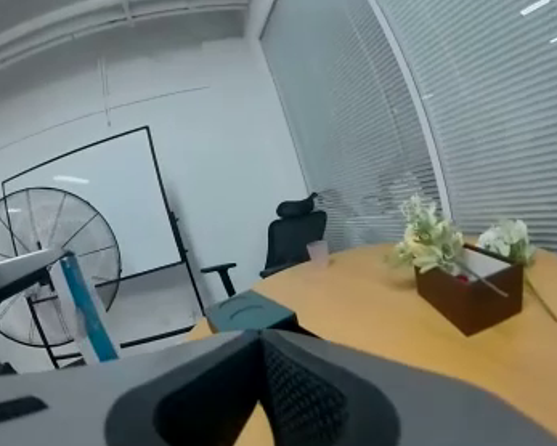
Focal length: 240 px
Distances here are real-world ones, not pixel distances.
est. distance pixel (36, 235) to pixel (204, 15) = 238 centimetres
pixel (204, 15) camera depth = 185 centimetres
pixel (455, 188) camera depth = 77 centimetres
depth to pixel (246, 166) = 190 centimetres
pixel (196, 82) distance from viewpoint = 181 centimetres
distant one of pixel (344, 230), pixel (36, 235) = pixel (344, 230)
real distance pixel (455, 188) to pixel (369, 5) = 82 centimetres
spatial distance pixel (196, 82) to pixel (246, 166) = 87 centimetres
